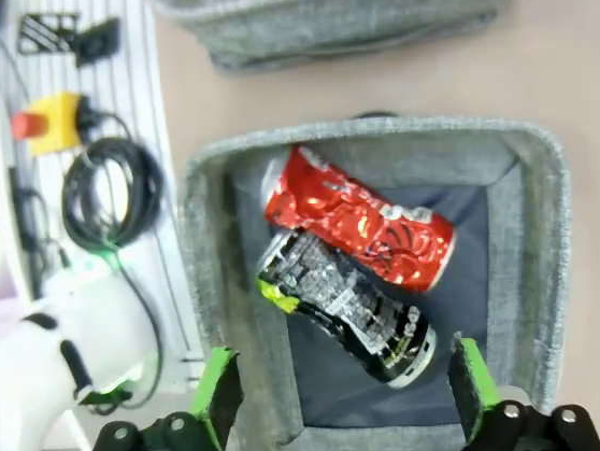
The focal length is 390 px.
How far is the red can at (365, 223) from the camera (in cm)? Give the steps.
True span ≈ 11.9 cm
Endpoints: (276, 180), (445, 263)
Apparent span = √((445 − 276)² + (263 − 180)²) = 188 px
Distance from the camera = focal length × true span / apparent span = 390 × 11.9 / 188 = 24.7 cm
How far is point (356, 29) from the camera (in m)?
0.20
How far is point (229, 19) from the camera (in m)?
0.16
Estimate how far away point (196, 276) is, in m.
0.23
